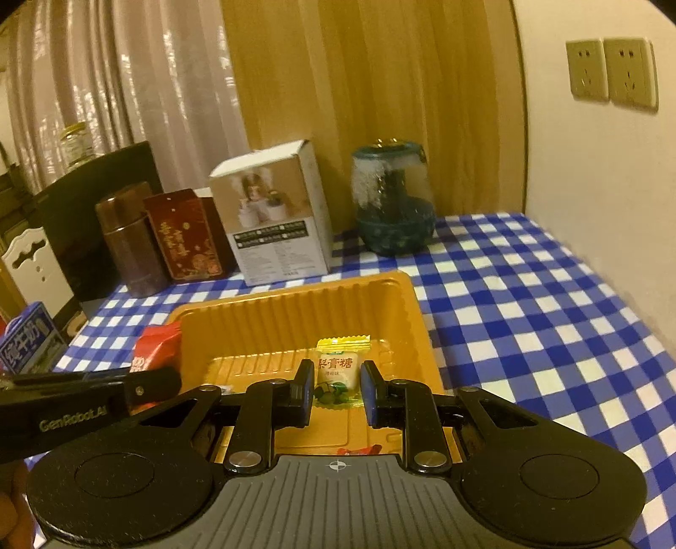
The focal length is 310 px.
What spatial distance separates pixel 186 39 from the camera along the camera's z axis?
3.138ft

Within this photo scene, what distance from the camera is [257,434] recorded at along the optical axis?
66 millimetres

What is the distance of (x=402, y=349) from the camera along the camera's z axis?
0.906 ft

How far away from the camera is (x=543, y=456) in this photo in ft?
0.17

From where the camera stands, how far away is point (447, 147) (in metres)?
0.49

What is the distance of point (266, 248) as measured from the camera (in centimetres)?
44.8

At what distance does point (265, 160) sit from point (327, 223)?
0.549 ft

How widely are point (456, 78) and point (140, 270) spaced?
2.120 feet

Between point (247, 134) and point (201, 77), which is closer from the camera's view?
point (247, 134)

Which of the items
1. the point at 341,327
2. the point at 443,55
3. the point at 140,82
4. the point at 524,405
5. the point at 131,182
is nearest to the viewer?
the point at 524,405

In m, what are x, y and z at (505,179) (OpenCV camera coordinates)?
(0.323, -0.217, 0.518)

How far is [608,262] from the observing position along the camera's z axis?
32.3 cm

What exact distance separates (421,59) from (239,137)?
1075 mm

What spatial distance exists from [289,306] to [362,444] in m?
0.16

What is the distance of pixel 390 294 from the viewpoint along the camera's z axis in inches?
12.17

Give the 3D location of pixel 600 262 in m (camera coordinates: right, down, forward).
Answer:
(0.385, -0.043, 0.342)

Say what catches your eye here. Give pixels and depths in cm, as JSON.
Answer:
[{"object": "orange tray", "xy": [416, 321], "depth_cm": 25.1}, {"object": "yellow candy", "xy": [338, 372], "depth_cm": 14.1}]

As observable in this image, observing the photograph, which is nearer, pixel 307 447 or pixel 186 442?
pixel 186 442
